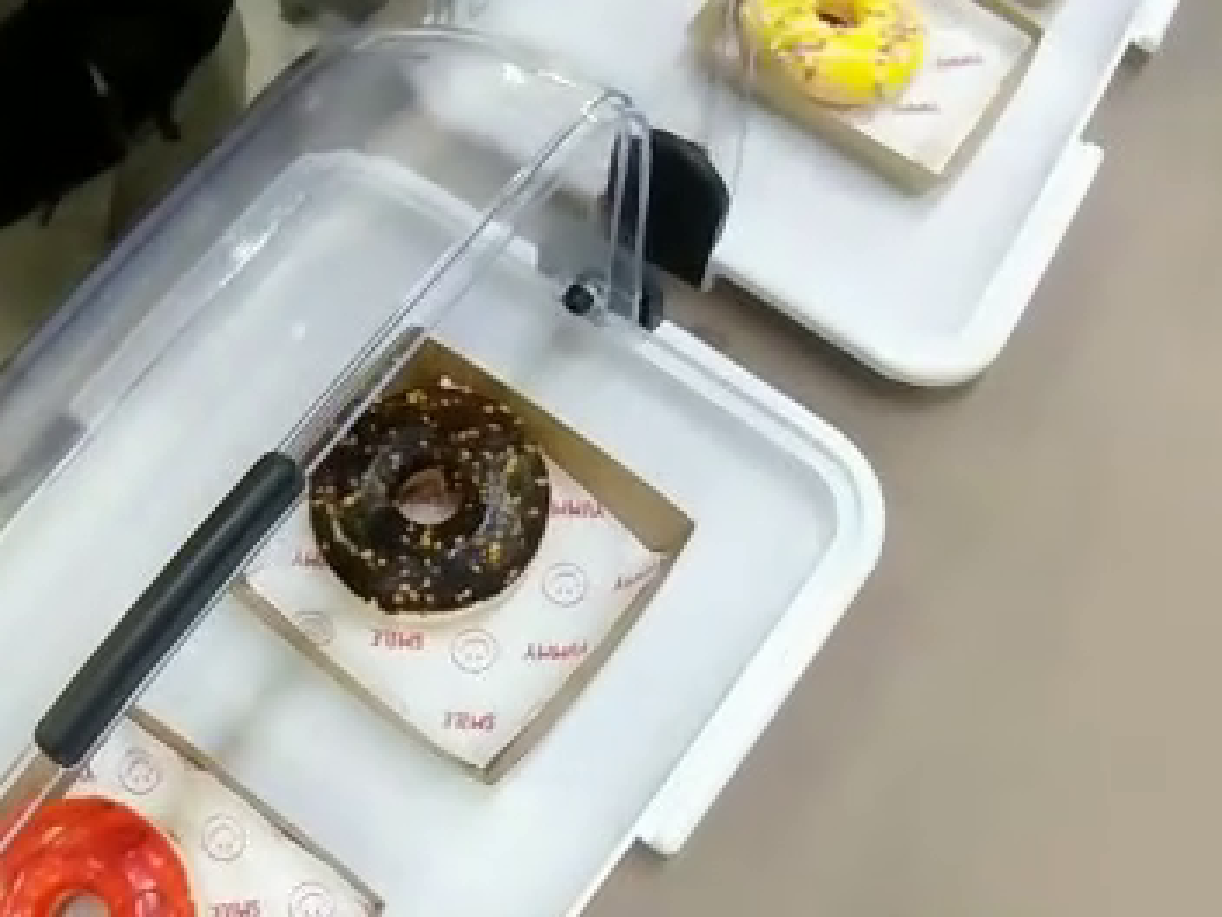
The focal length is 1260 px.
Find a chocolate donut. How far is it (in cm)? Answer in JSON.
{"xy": [432, 501], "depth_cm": 48.4}
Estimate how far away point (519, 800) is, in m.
0.467
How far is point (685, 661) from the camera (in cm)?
47.6
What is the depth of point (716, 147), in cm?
53.6
